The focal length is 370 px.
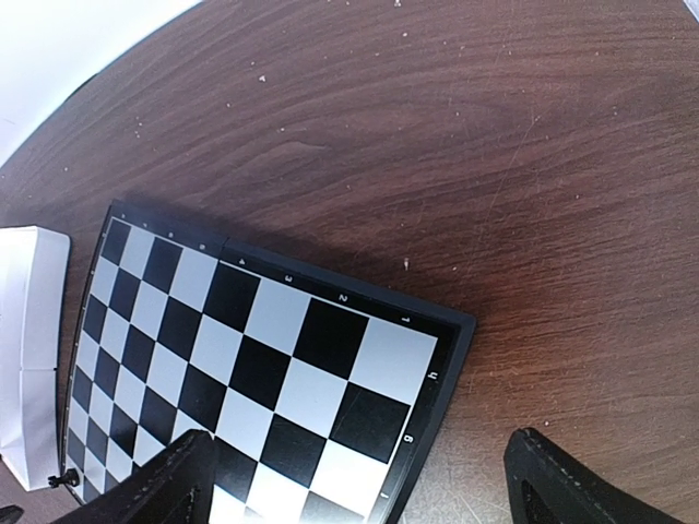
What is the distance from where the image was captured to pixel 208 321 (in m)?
0.199

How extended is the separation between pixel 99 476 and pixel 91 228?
21.9cm

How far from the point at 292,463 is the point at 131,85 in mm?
378

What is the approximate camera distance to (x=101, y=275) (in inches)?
9.54

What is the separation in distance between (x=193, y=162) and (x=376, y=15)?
16.9 cm

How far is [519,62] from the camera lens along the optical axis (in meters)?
0.184

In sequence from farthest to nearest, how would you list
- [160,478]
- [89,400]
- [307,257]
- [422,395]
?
[89,400]
[307,257]
[422,395]
[160,478]

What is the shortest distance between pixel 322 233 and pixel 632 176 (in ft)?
0.570

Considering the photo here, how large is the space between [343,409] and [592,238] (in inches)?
5.80

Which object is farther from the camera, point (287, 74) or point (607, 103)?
point (287, 74)

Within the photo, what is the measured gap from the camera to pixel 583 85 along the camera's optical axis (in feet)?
0.556

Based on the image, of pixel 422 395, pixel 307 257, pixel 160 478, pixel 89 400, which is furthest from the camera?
pixel 89 400

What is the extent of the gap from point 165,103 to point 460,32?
0.814 feet

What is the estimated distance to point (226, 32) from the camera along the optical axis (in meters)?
0.273

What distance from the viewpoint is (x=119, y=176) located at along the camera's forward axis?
28.2 cm

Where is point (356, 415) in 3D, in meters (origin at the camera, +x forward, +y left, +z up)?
(0.163, -0.001, -0.073)

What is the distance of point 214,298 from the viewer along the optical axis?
0.657 feet

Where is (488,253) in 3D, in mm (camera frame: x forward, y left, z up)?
(173, -65, 3)

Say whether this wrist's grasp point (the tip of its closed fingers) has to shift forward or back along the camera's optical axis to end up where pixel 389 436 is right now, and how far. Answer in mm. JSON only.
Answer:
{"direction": "forward", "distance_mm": 64}

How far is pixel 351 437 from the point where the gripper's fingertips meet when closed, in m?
0.075

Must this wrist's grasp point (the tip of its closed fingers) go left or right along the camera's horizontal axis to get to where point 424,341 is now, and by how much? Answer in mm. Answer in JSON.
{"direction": "right", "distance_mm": 29}

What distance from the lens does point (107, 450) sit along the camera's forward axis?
0.214 metres

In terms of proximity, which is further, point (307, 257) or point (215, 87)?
point (215, 87)

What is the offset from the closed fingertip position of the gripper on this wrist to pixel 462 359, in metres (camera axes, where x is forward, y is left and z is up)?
(0.062, -0.045, 0.011)

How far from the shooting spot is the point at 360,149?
0.676 feet

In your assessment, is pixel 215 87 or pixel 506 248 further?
pixel 215 87

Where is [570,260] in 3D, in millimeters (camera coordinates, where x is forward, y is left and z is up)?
(159, -104, 0)
